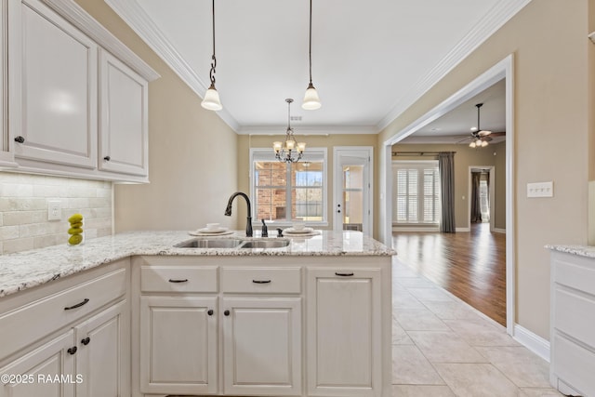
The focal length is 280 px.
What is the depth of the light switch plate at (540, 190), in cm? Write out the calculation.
Edge pixels: (526, 189), (553, 189)
True size ≈ 19.8 cm
Apparent size = 553 - 526 = 27 px
Distance = focal length × true size / apparent size = 280 × 19.8 / 27 = 205.3 cm
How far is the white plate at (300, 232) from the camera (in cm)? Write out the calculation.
Edge pixels: (282, 231), (314, 231)
True size ≈ 25.3 cm
Apparent size = 314 - 282 = 32 px
Distance = focal length × true size / apparent size = 280 × 25.3 / 32 = 221.4 cm
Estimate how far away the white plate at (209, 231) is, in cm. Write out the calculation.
Edge pixels: (195, 231), (228, 231)
True size ≈ 26.6 cm
Apparent size = 228 - 195 = 33 px
Distance = focal length × true size / apparent size = 280 × 26.6 / 33 = 225.7 cm
